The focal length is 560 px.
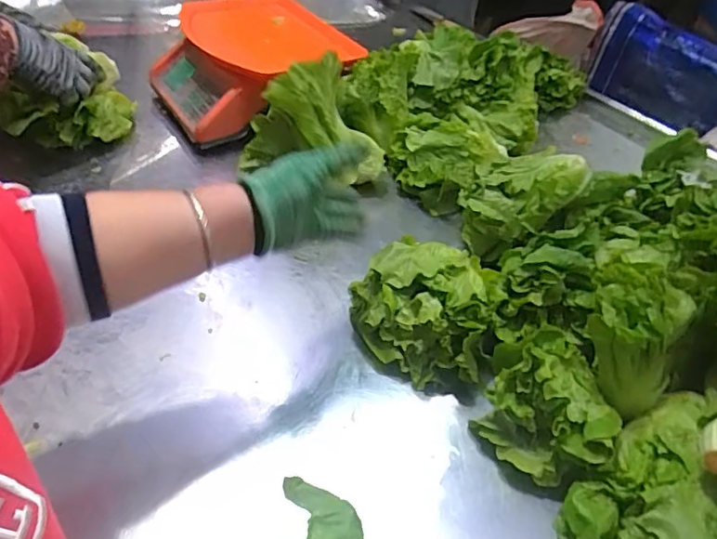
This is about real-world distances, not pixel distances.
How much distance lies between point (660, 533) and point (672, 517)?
1.6 cm

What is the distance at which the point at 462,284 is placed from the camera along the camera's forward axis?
579 mm

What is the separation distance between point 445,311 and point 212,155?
1.629ft

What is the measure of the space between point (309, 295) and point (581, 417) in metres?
0.321

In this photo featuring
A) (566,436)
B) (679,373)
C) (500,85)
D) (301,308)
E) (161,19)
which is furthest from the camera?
(161,19)

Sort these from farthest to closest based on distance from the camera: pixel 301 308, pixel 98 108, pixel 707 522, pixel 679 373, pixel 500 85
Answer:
pixel 500 85 → pixel 98 108 → pixel 301 308 → pixel 679 373 → pixel 707 522

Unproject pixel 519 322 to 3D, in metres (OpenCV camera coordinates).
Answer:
(0.164, 0.054, 0.573)

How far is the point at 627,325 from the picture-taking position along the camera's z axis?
0.474m

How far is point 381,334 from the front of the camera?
58.1 cm

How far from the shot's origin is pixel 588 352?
1.811ft

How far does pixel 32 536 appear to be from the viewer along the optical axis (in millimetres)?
224

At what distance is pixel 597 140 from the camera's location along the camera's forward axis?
1011 millimetres

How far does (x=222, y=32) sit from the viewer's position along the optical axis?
1.146 metres

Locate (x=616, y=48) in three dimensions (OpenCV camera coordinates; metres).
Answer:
(0.850, -0.727, 1.852)

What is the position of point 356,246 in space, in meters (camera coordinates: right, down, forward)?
(-0.003, -0.030, 0.735)

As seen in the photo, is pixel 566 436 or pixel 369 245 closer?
pixel 566 436

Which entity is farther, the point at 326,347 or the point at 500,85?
the point at 500,85

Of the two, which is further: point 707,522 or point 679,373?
point 679,373

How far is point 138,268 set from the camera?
16.01 inches

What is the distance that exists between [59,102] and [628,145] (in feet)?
3.028

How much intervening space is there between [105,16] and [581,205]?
112.2 cm

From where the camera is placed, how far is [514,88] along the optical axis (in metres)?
0.931

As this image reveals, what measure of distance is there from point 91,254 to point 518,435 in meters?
0.377
